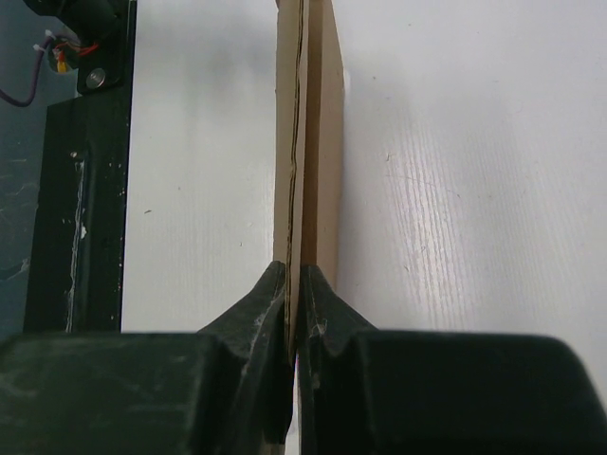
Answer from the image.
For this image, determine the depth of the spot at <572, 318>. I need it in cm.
Approximately 28.7 centimeters.
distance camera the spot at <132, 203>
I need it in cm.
Approximately 43.5 centimeters.
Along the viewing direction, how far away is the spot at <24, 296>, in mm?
Approximately 445 millimeters.
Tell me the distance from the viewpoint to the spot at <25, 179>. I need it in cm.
Approximately 49.2 centimeters.
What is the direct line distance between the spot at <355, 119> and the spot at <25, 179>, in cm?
Approximately 44.1 centimeters.
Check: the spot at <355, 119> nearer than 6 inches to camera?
No.
